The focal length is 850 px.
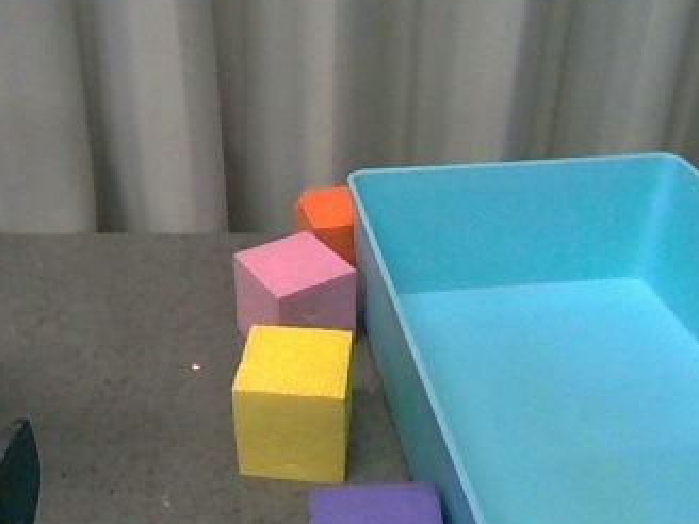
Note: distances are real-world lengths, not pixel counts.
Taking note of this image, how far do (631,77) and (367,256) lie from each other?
28.7cm

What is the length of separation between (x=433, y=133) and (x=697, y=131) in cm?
21.6

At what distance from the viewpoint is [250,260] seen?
0.551m

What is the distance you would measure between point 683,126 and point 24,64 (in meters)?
0.525

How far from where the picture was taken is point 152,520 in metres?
0.441

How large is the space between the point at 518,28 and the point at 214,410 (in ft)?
1.171

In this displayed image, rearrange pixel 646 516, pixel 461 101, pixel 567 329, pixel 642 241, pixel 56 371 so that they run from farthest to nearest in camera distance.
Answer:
1. pixel 461 101
2. pixel 642 241
3. pixel 567 329
4. pixel 56 371
5. pixel 646 516

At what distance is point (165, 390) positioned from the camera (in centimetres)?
53.3

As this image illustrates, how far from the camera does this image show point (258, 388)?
1.437 ft

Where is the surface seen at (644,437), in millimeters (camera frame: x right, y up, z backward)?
(171, -102, -504)

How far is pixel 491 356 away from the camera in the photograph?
566 millimetres

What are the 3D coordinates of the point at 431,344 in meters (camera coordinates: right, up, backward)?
(0.055, -0.055, -0.579)

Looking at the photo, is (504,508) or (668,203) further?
(668,203)

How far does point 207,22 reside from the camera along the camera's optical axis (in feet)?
2.105

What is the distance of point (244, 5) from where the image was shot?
66.9 cm

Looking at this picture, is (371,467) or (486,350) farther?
(486,350)

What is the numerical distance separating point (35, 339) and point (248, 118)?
26.2 centimetres

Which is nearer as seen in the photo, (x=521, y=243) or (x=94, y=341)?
(x=94, y=341)

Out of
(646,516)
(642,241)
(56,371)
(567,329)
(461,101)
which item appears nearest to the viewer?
(646,516)

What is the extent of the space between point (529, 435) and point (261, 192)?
0.350 metres

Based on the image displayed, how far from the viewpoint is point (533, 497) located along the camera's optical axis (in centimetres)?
46.3

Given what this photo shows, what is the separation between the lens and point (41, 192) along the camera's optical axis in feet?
2.257

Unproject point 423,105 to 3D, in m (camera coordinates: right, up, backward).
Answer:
(0.061, 0.132, -0.720)
